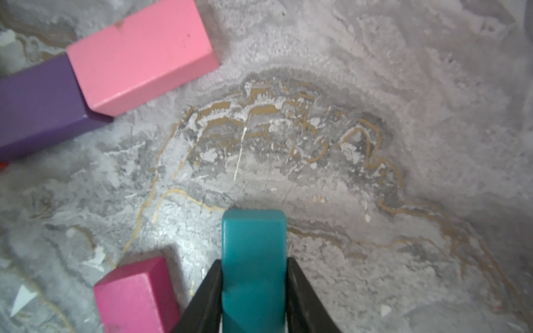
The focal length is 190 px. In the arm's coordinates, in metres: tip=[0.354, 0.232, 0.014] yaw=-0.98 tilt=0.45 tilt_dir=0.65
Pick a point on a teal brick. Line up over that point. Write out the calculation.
Teal brick: pixel (253, 244)
Spot straight below the gripper: (257, 270)
Error right in the image ≈ -0.001 m
Error up in the image ≈ 0.018 m
Image right, in the arm's axes = (cos(yaw), sin(yaw)) = (cos(-0.98), sin(-0.98)) = (0.557, -0.830)
Image up, in the arm's axes = (-sin(yaw), cos(yaw)) = (0.830, 0.557)
Move = error right × image right + error up × image up = -0.001 × (0.557, -0.830) + 0.018 × (0.830, 0.557) = (0.014, 0.011) m
Target = tip + move = (0.354, 0.232) + (0.014, 0.011) = (0.368, 0.243) m
Length of the move = √(0.014² + 0.011²) = 0.018 m
Lined up before moving (within 0.02 m)? 0.018 < 0.02, so yes
